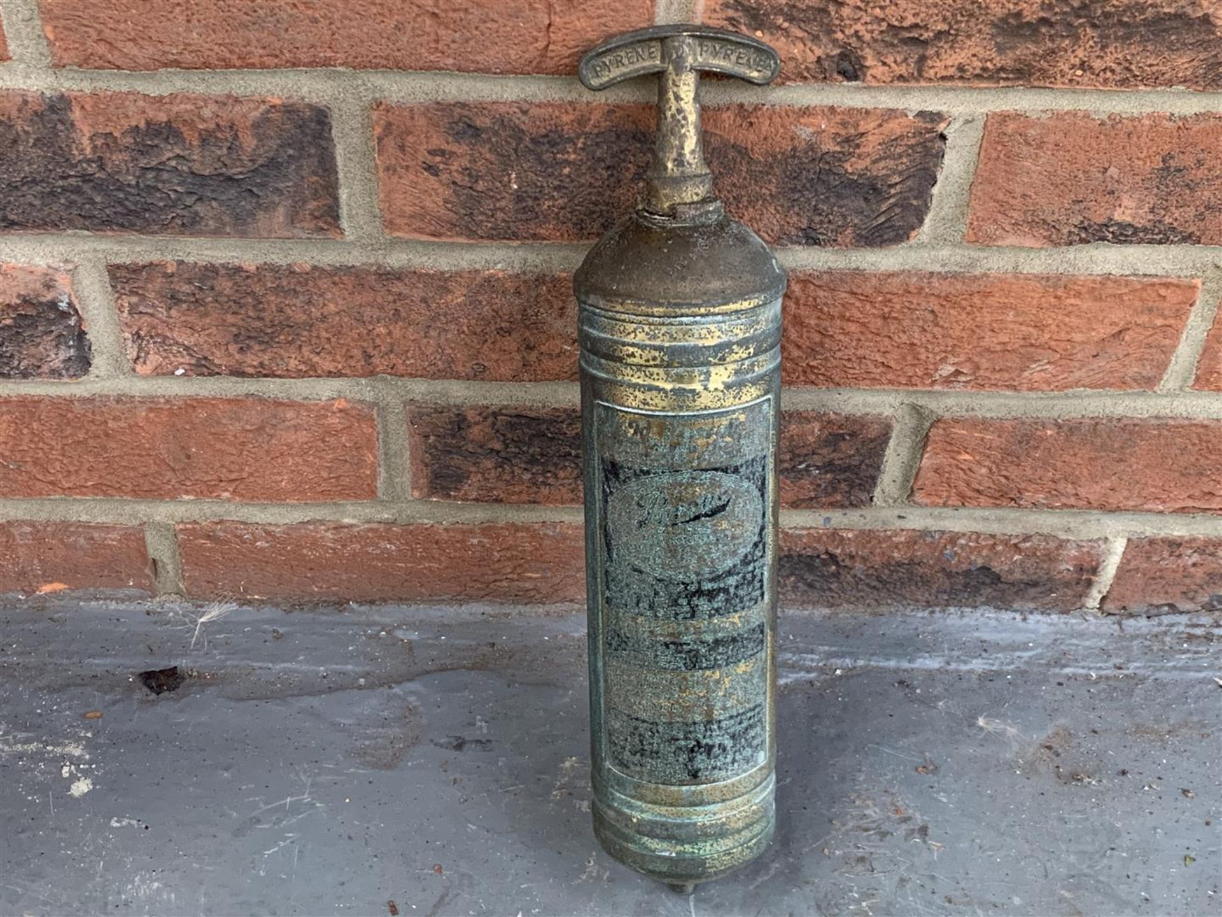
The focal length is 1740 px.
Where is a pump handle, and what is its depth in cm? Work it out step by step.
Pixel: (680, 102)
Edges: (677, 26), (680, 216)
Apparent span = √((680 - 677)² + (216 - 26)²) = 190 px
Actual span ≈ 7.2 cm
Distance = focal length · actual span / apparent span = 1740 · 7.2 / 190 = 65.9 cm
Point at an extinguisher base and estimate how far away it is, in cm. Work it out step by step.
Pixel: (687, 835)
Edges: (599, 840), (772, 830)
Apparent span = √((772 - 599)² + (840 - 830)²) = 173 px
Actual span ≈ 6.9 cm
Distance = focal length · actual span / apparent span = 1740 · 6.9 / 173 = 69.4 cm
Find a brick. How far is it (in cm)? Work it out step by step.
Pixel: (613, 156)
Edges: (379, 167), (936, 171)
Apparent span = √((936 - 379)² + (171 - 167)²) = 557 px
Actual span ≈ 22.9 cm
Distance = focal length · actual span / apparent span = 1740 · 22.9 / 557 = 71.5 cm
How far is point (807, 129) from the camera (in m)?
0.708
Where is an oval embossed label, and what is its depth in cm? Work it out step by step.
Pixel: (685, 522)
Edges: (608, 528), (763, 516)
Apparent span = √((763 - 608)² + (528 - 516)²) = 155 px
Actual span ≈ 5.8 cm
Distance = focal length · actual span / apparent span = 1740 · 5.8 / 155 = 65.1 cm
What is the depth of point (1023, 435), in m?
0.776
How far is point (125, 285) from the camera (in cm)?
74.9
